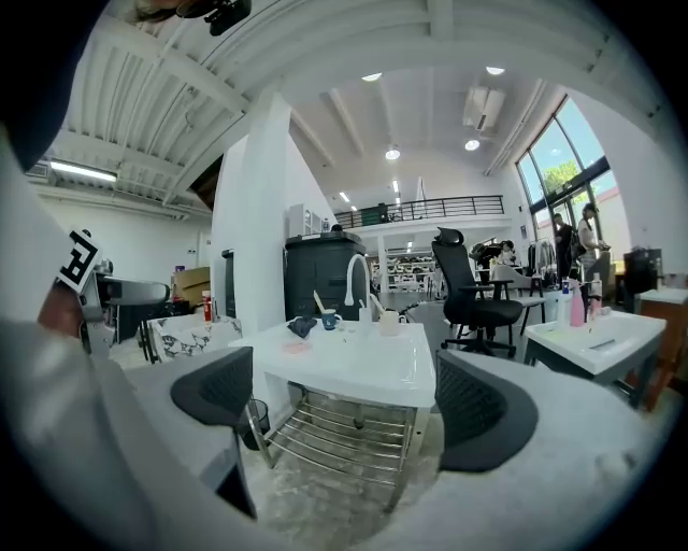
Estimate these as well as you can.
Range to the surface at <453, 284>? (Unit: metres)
~1.138 m
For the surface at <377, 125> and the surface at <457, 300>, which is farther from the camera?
the surface at <377, 125>
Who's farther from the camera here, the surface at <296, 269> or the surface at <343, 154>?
the surface at <343, 154>
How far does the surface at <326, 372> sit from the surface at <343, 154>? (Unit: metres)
~6.910 m
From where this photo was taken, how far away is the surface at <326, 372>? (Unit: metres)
~0.393 m
